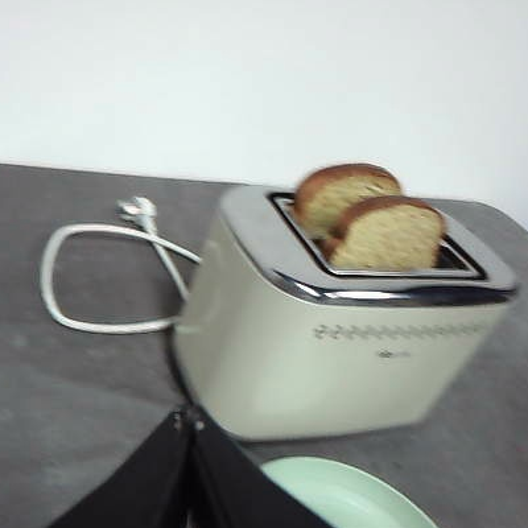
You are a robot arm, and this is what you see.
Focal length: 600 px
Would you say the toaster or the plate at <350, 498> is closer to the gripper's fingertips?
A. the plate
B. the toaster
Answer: B.
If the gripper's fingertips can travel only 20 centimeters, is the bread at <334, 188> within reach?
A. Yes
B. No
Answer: B.
